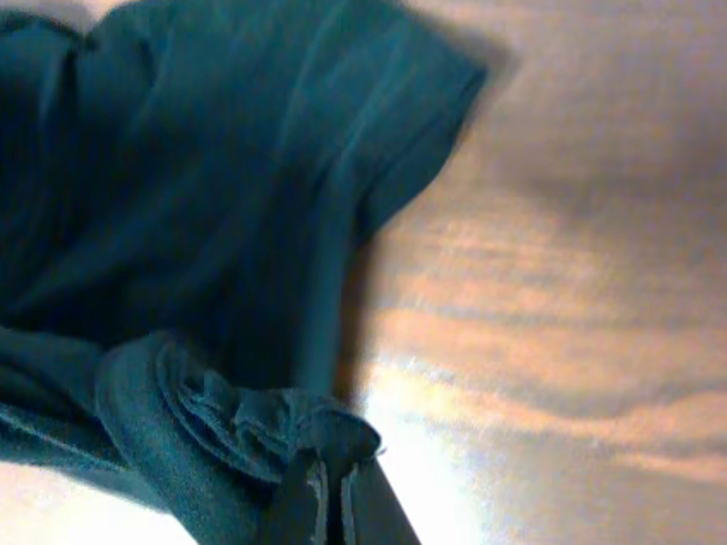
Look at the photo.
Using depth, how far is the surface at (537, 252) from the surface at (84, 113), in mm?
roughly 241 mm
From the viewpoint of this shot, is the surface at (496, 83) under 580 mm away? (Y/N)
Y
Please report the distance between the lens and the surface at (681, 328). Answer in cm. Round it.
It's about 23 cm away.
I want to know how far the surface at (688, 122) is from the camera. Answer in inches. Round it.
It's roughly 9 in from the lens.
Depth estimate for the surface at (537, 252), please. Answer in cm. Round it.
Somewhere near 24 cm.
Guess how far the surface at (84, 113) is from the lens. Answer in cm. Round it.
Somewhere near 29 cm.
